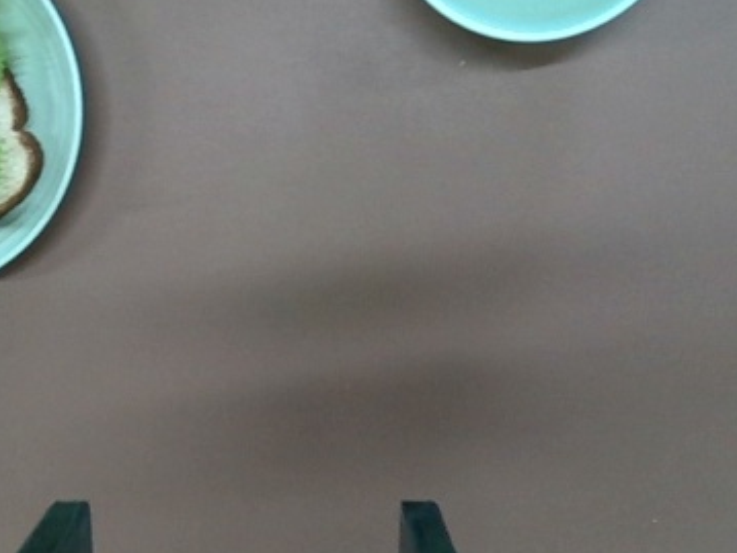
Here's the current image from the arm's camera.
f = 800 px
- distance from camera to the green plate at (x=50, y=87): 0.416 metres.
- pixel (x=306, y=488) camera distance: 0.451 metres.
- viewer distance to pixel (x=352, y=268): 0.432 metres.
